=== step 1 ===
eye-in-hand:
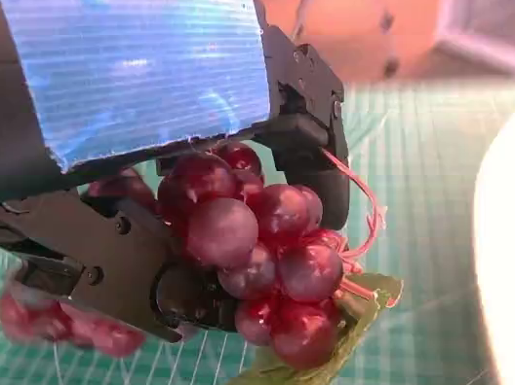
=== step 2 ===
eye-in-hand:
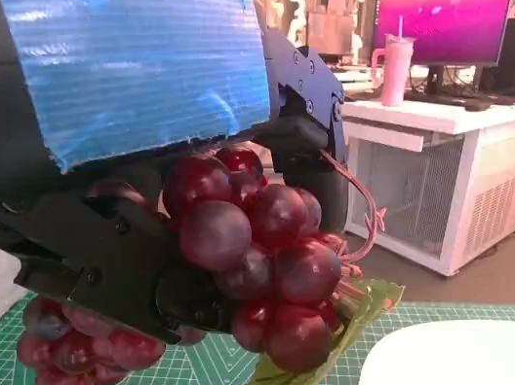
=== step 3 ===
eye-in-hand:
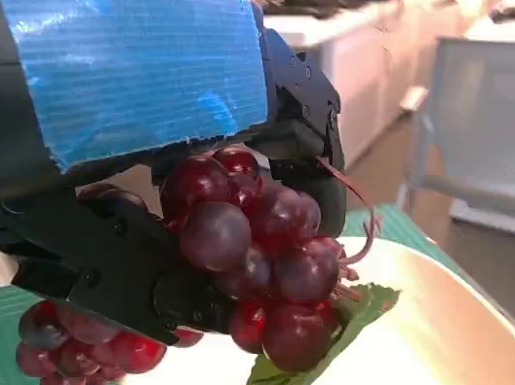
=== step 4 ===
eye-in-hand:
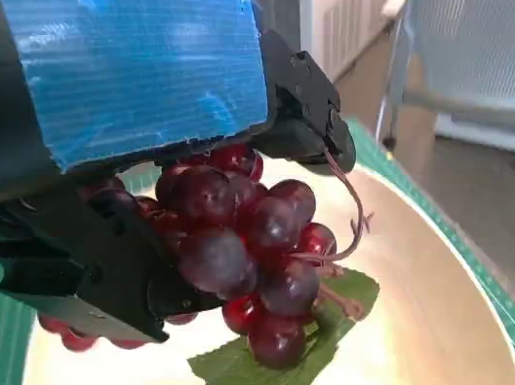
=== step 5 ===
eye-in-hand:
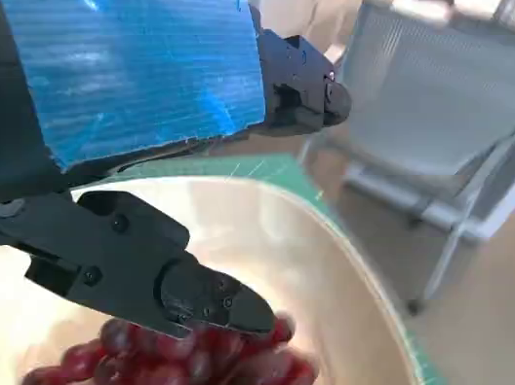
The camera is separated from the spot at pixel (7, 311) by 208 millimeters.
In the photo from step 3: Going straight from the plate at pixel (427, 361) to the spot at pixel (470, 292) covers 58 millimeters.
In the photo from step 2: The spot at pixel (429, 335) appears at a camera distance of 270 millimeters.
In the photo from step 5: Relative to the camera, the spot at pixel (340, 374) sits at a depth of 244 millimeters.
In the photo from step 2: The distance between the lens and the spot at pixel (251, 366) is 312 millimeters.
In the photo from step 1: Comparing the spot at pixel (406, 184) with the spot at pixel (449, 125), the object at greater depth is the spot at pixel (449, 125).
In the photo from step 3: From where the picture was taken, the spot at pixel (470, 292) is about 257 millimeters away.
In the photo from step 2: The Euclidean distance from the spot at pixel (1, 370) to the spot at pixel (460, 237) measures 1868 millimeters.
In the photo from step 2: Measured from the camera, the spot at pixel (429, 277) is 1801 millimeters away.
